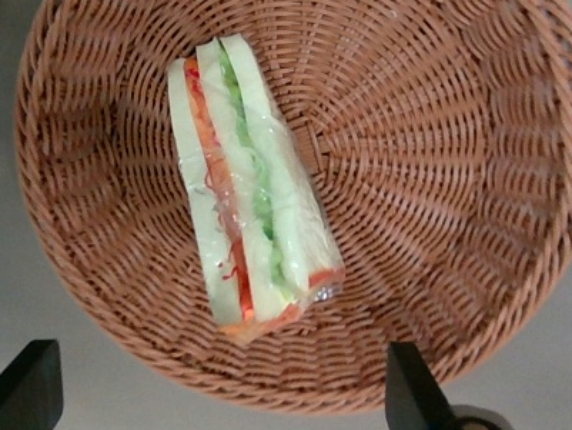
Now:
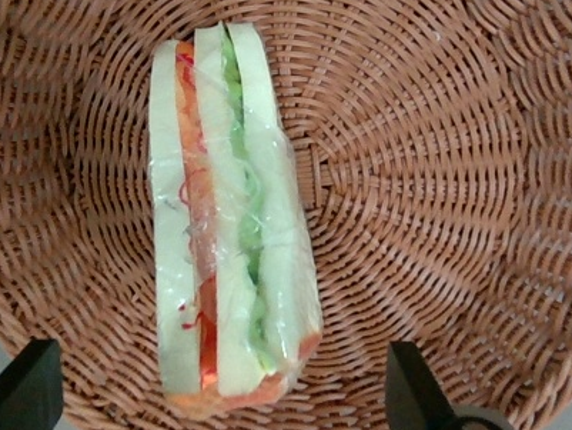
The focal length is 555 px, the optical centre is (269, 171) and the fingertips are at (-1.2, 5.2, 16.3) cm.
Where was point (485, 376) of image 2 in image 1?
[481, 284]
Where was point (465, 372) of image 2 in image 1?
[466, 283]
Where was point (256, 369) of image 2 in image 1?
[280, 299]
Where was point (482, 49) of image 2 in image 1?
[434, 16]
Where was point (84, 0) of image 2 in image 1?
[105, 40]
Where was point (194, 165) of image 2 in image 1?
[213, 157]
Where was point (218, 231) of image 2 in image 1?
[237, 205]
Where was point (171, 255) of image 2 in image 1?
[206, 228]
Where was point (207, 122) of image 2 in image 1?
[217, 121]
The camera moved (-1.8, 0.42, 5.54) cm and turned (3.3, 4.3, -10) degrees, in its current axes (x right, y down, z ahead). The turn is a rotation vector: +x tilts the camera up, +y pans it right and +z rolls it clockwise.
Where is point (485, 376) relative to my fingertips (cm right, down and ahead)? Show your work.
In image 1: (481, 284)
Lens distortion: small
Without the rotation = (481, 284) rotated by (-3.3, -4.3, 10) degrees = (412, 346)
Shift in x = 412 - 485 = -73 px
Pixels from centre = 412 - 269 = 143 px
Depth = (focal length × move right - pixels from centre × move ahead) / shift = (555 × (-1.8) - 143 × 5.54) / (-73) = (-999 - 792.22) / (-73) = -1791.22 / (-73) = 24.5 cm
Right of the camera = (x - centre x) × depth / focal length = (485 - 269) × 24.5 / 555 = 9.5 cm
Down from the camera = (y - centre y) × depth / focal length = (376 - 171) × 24.5 / 555 = 9.0 cm
Offset = (right, down, depth) - fingertips = (9.5, 9.0, 24.5) - (-1.2, 5.2, 16.3) = (10.7, 3.8, 8.2) cm
Is that point where the fingertips would close? no
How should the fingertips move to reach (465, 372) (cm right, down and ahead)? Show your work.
In image 1: (466, 283)
Lens distortion: small
Without the rotation = (466, 283) rotated by (-3.3, -4.3, 10) degrees = (398, 343)
Shift in x = 398 - 465 = -67 px
Pixels from centre = 398 - 269 = 129 px
Depth = (focal length × move right - pixels from centre × move ahead) / shift = (555 × (-1.8) - 129 × 5.54) / (-67) = (-999 - 714.66) / (-67) = -1713.66 / (-67) = 25.6 cm
Right of the camera = (x - centre x) × depth / focal length = (465 - 269) × 25.6 / 555 = 9.0 cm
Down from the camera = (y - centre y) × depth / focal length = (372 - 171) × 25.6 / 555 = 9.3 cm
Offset = (right, down, depth) - fingertips = (9.0, 9.3, 25.6) - (-1.2, 5.2, 16.3) = (10.2, 4.1, 9.3) cm
Is that point where the fingertips would close? no
